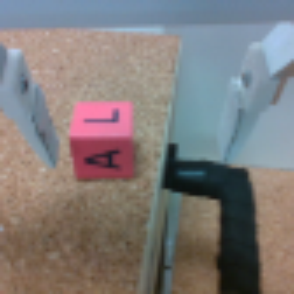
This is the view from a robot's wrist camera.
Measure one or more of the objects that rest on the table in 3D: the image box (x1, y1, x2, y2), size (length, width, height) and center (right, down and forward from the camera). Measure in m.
pink letter cube: [70, 102, 133, 178]; [0.035, 0.032, 0.039]; [-0.026, -0.003, 0.226] m

